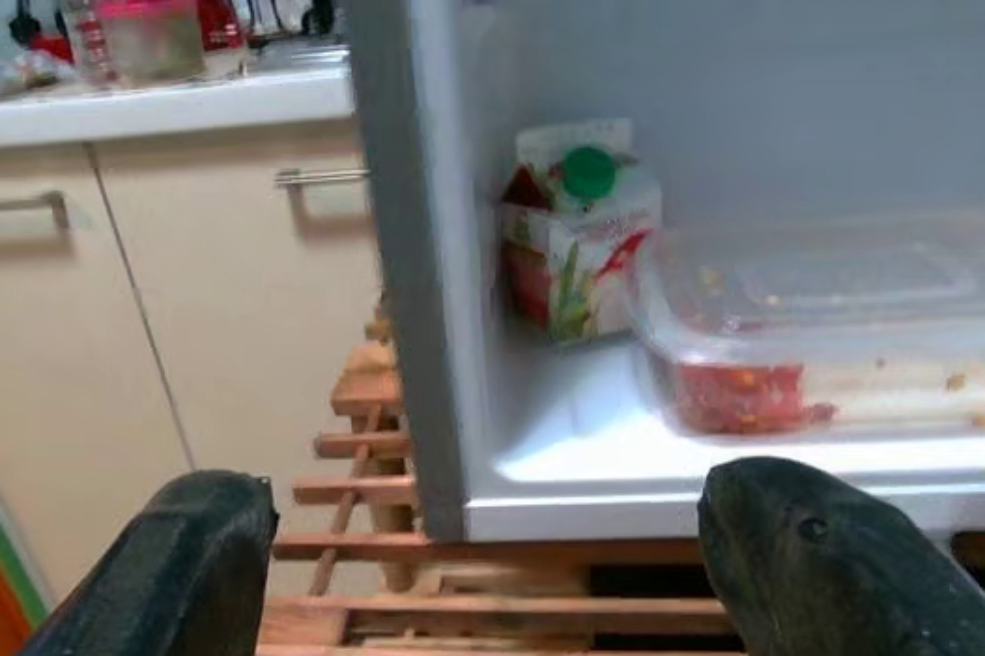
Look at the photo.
Question: right or left: where does the container at column 172, row 55 have to go to get to the green cap at column 587, row 167?
[A] left [B] right
Answer: [B]

Question: In the image, does the wooden rack at column 471, row 653 appear up or down from the container at column 172, row 55?
[A] up [B] down
Answer: [B]

Question: Across the image, toward the wooden rack at column 471, row 653, which way does the container at column 172, row 55 need to go? Left or right?
[A] right [B] left
Answer: [A]

